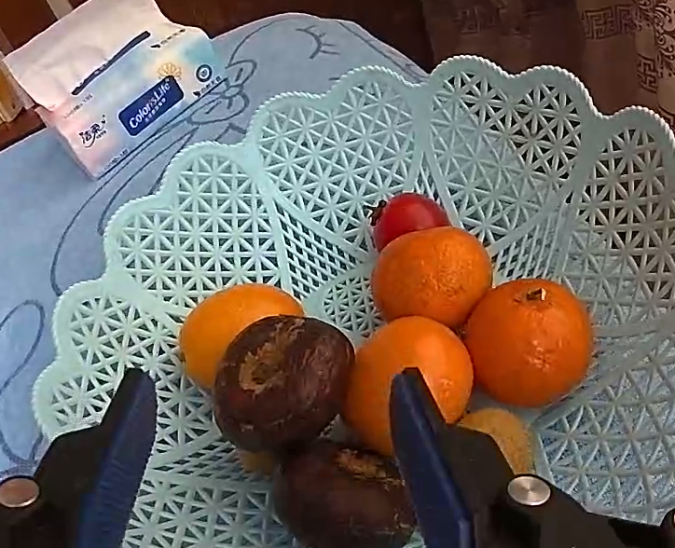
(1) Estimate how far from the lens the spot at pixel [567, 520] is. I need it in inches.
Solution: That's 2.9 in.
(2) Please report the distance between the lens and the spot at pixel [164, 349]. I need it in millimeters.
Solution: It's roughly 204 mm from the lens.
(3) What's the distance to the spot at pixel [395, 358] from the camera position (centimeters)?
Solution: I'd say 15.6 cm.
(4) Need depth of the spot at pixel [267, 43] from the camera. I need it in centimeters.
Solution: That's 41.9 cm.
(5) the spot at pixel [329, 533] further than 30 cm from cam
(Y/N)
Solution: N.
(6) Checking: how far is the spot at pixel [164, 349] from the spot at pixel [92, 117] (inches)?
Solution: 8.6 in or so.
